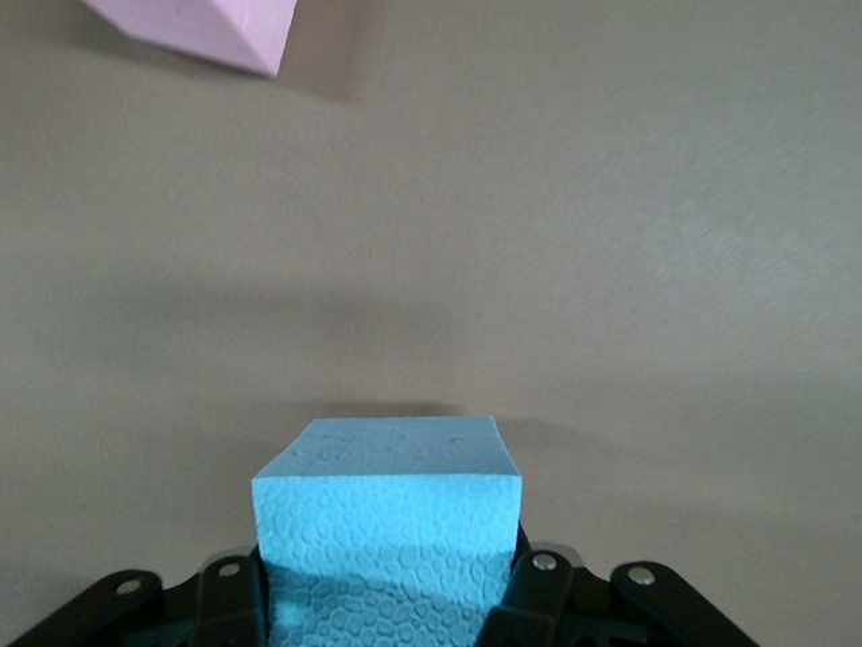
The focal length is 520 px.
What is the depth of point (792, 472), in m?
0.201
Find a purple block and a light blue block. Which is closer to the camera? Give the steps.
Purple block: pixel (232, 33), depth: about 16.3 cm
Light blue block: pixel (387, 515), depth: about 10.8 cm
Compare the depths: 10.8 < 16.3
Closer to the camera: light blue block
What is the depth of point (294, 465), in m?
0.118
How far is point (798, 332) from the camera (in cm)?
19.7
